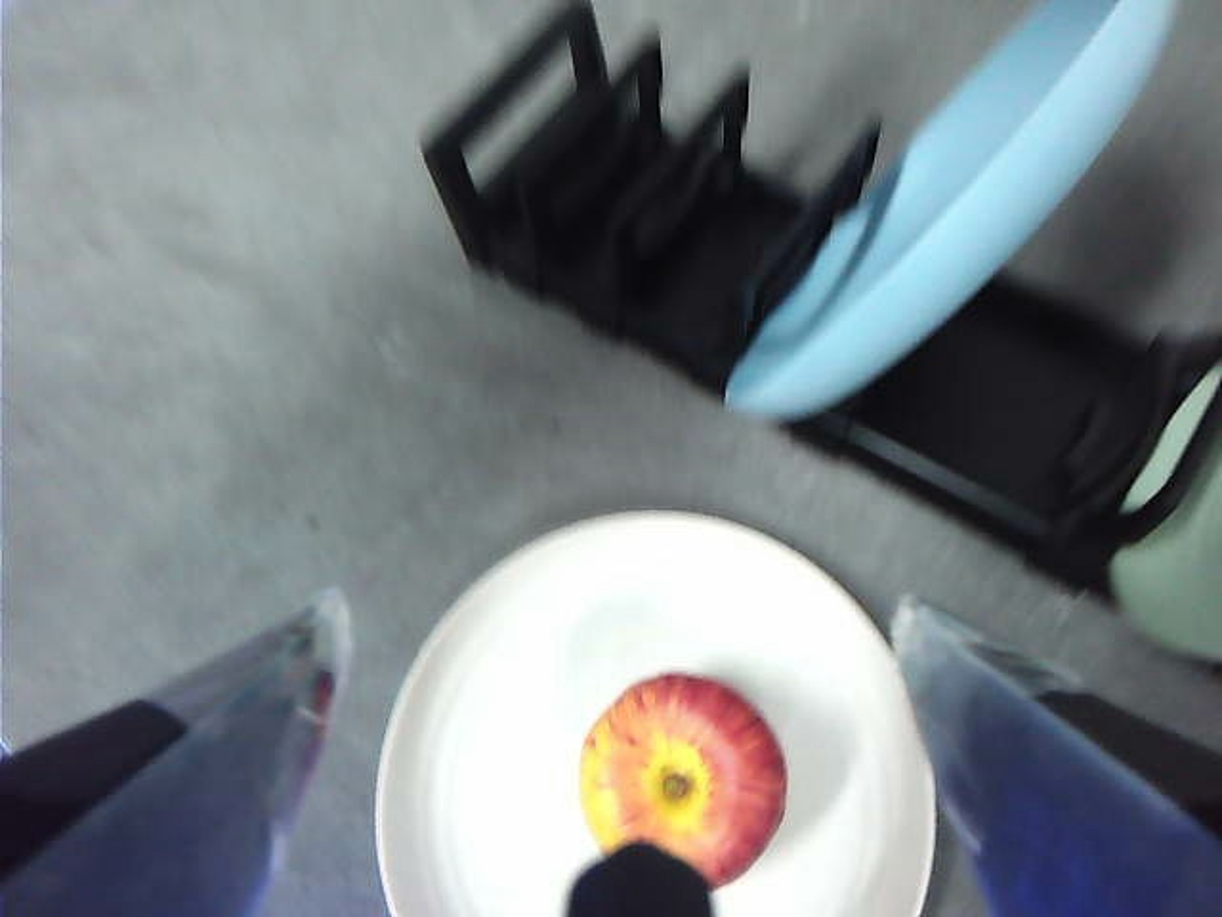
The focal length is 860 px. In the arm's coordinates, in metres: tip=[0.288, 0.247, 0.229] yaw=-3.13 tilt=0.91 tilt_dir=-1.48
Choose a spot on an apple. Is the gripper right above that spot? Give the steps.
Apple: pixel (682, 774)
Where the gripper would land: (666, 797)
Gap right in the picture: about 0.005 m
Gap up in the picture: about 0.007 m
Picture right, in the arm's axes = (cos(yaw), sin(yaw)) = (cos(-3.13), sin(-3.13)) = (-1.000, -0.012)
Picture up, in the arm's axes = (-sin(yaw), cos(yaw)) = (0.012, -1.000)
Move = gap right * picture right + gap up * picture up = 0.005 * (-1.000, -0.012) + 0.007 * (0.012, -1.000) = (-0.005, -0.007) m
New position = tip + move = (0.288, 0.247) + (-0.005, -0.007) = (0.283, 0.240) m
Distance to move = sqrt((-0.005)^2 + (-0.007)^2) = 0.009 m
Lined up (within 0.02 m)? 0.009 < 0.02, so yes
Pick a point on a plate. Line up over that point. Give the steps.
Plate: pixel (499, 747)
Where the gripper would land: (666, 797)
Gap right in the picture: about -0.068 m
Gap up in the picture: about 0.028 m
Picture right, in the arm's axes = (cos(yaw), sin(yaw)) = (cos(-3.13), sin(-3.13)) = (-1.000, -0.012)
Picture up, in the arm's axes = (-sin(yaw), cos(yaw)) = (0.012, -1.000)
Move = gap right * picture right + gap up * picture up = -0.068 * (-1.000, -0.012) + 0.028 * (0.012, -1.000) = (0.068, -0.027) m
New position = tip + move = (0.288, 0.247) + (0.068, -0.027) = (0.356, 0.220) m
Distance to move = sqrt(0.068^2 + (-0.027)^2) = 0.073 m
Lined up before moving (within 0.02 m)? 0.073 >= 0.02, so no
